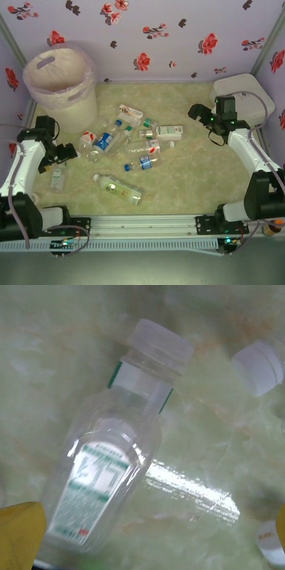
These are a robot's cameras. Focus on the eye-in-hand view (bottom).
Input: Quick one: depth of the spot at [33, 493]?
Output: 22.0 cm
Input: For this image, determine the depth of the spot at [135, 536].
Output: 23.1 cm
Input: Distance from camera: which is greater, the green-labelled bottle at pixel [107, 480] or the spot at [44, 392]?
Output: the spot at [44, 392]
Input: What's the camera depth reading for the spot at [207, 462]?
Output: 20.4 cm
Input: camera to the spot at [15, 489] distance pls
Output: 21.9 cm
